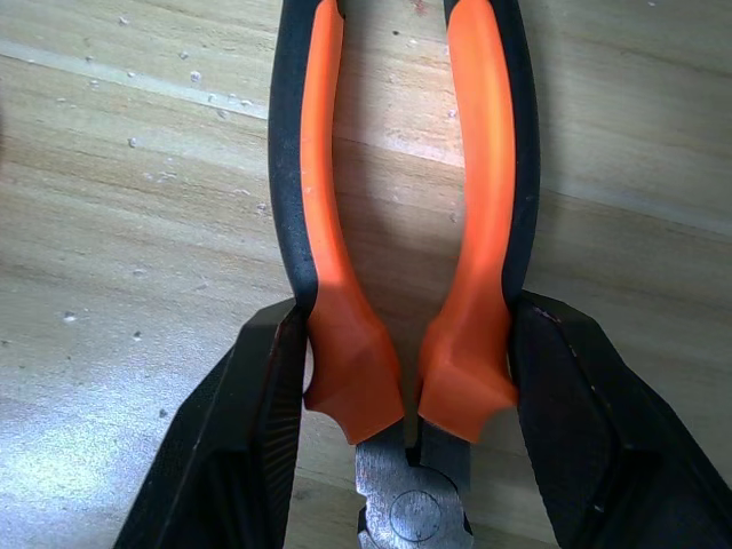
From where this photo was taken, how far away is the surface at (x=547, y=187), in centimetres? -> Somewhere near 10.8 cm.
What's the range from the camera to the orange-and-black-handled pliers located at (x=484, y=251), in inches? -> It's 3.5 in away.
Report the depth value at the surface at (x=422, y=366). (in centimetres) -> 9.1 cm from the camera.
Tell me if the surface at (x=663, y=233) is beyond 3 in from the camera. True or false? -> True
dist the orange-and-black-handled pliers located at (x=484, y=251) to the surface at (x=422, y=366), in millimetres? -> I'd say 26 mm.
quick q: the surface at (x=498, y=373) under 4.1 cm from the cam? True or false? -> False
